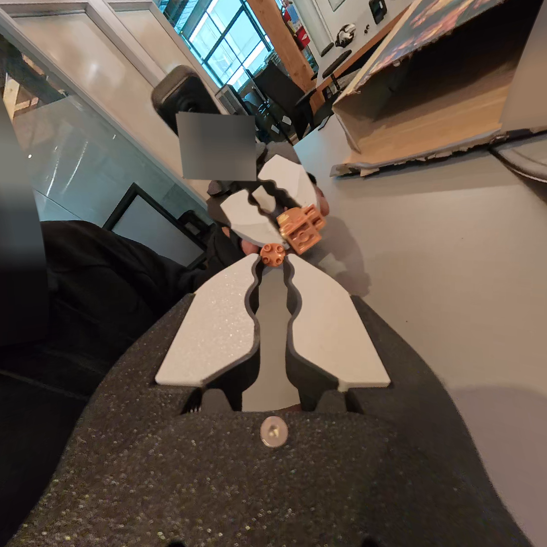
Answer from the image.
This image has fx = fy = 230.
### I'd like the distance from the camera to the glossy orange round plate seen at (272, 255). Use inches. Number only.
5.4

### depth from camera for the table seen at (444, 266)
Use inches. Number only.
6.8

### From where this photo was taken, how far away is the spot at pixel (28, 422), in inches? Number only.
7.9

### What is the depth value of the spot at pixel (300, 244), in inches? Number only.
5.3

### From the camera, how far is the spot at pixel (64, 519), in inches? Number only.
1.5

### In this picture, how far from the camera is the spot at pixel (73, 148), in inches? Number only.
87.5

